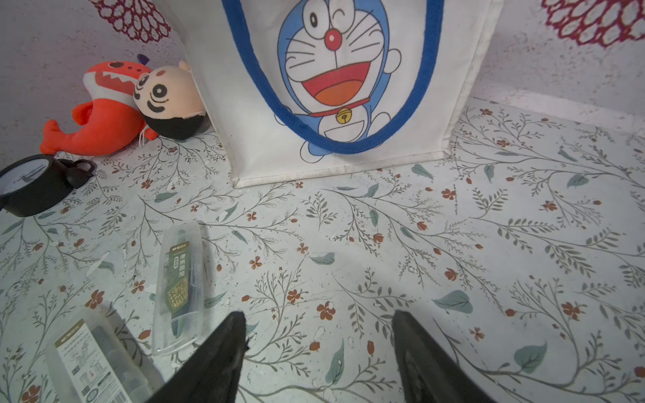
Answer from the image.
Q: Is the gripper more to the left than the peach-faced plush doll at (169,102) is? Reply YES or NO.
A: NO.
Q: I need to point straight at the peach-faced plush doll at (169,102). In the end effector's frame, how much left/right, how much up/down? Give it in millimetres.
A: It's 241 mm to the left and 54 mm up.
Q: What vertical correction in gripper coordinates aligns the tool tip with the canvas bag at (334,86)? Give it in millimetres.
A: In the tool frame, the vertical correction needed to align with the canvas bag at (334,86) is 79 mm up.
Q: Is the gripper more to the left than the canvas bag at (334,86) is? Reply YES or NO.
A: YES.
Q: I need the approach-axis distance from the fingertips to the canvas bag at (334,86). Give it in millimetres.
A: About 211 mm.
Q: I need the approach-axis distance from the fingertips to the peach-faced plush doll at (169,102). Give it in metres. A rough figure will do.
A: I'd say 0.31 m.
